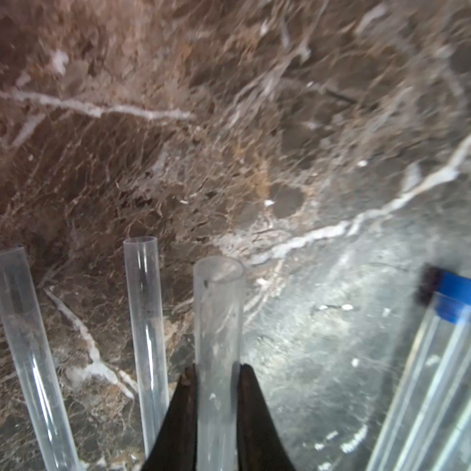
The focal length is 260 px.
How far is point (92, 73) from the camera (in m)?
0.118
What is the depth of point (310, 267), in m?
0.131
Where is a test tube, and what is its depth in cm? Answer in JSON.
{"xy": [12, 283], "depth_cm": 12.9}
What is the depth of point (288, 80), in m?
0.119
